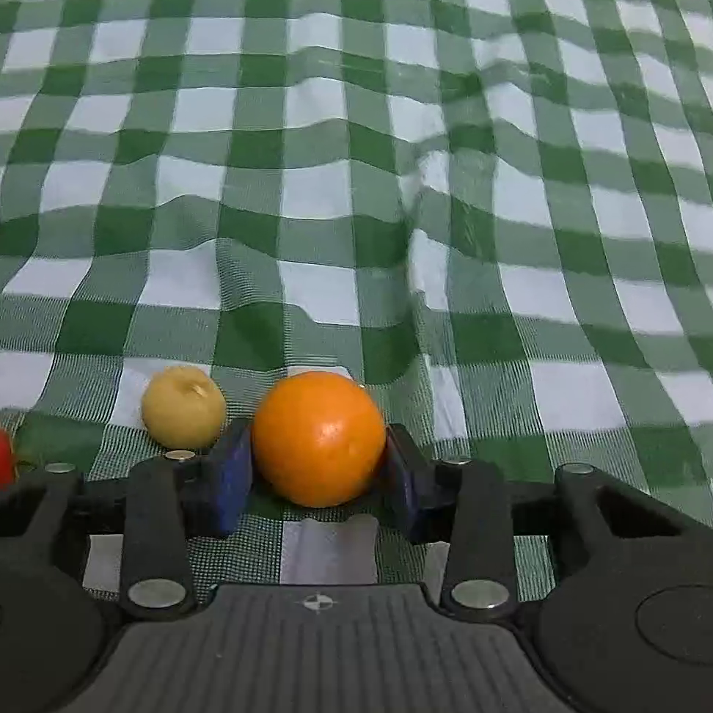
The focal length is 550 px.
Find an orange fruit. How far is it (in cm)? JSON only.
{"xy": [319, 438], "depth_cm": 12.5}
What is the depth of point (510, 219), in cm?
24.5
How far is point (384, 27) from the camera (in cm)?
30.4
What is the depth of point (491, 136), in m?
0.260
